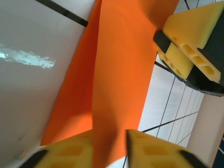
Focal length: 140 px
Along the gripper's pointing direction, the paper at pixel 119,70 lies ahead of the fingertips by 0.05 meters.
